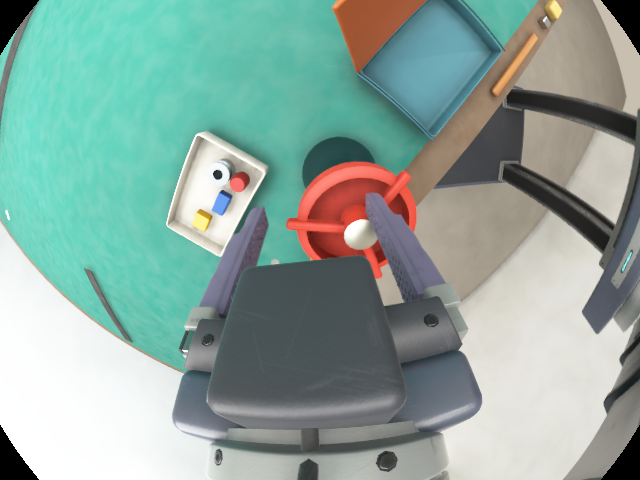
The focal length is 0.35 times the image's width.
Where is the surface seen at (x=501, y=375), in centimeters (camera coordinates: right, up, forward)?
(128.7, -96.1, 99.2)

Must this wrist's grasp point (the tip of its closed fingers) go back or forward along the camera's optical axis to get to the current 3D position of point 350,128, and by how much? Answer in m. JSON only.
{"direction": "forward", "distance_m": 0.120}

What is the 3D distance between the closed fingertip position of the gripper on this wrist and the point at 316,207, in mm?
23

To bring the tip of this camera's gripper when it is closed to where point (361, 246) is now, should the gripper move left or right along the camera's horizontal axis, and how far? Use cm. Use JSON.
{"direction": "right", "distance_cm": 3.6}

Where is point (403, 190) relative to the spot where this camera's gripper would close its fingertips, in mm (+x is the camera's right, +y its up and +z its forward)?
(68, 15, -4)

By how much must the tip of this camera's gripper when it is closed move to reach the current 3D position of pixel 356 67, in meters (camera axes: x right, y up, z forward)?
(0.045, 0.176, 0.034)

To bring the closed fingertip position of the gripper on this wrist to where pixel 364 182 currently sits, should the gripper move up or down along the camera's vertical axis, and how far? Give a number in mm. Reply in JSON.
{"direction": "up", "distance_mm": 24}

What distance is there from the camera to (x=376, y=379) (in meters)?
0.027

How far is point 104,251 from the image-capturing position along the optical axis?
393mm

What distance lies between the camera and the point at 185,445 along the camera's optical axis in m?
0.743

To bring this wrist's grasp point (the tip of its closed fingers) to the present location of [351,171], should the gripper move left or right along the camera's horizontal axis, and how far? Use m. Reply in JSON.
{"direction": "right", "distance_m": 0.026}

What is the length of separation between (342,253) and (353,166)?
91 millimetres

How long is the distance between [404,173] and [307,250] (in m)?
0.102

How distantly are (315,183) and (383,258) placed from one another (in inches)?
3.77

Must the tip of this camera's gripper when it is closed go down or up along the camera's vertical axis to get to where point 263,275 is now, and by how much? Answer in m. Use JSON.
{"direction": "down", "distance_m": 0.031}

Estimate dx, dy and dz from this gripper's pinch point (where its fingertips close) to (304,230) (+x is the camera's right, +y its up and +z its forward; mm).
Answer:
(-9, -16, 11)

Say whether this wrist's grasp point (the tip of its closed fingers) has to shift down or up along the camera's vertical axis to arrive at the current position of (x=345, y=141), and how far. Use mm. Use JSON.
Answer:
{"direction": "up", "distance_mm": 110}

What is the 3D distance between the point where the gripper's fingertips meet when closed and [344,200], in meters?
0.033

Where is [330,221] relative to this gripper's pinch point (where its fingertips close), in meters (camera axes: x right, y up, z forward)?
(0.012, -0.008, 0.012)

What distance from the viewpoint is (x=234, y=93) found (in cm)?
25.1
